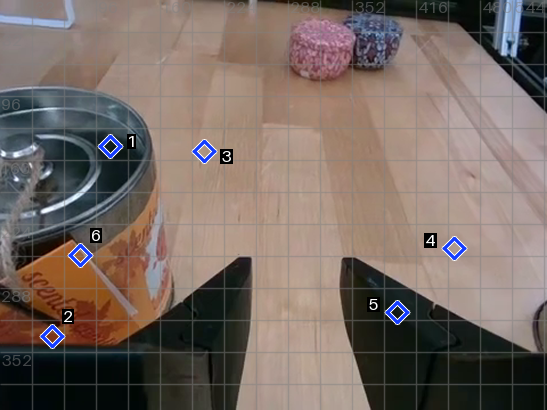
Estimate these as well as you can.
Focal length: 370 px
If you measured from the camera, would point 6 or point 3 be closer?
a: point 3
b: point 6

b

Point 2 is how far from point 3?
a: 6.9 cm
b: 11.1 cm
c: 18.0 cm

c

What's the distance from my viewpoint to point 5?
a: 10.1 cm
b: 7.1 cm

b

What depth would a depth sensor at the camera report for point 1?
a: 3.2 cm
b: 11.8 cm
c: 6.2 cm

b

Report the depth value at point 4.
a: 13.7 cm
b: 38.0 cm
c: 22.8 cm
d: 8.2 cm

c

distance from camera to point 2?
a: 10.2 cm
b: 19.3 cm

a

